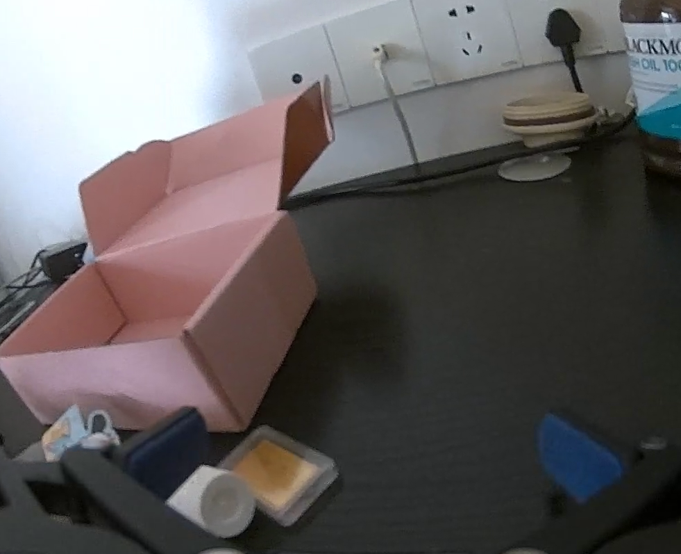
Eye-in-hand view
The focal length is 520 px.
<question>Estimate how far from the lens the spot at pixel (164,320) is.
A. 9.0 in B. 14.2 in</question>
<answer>B</answer>
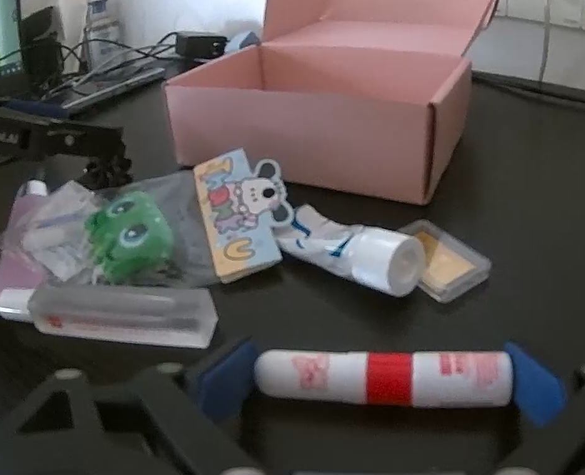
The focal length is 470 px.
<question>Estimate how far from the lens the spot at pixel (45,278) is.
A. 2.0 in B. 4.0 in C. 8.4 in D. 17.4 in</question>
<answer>C</answer>
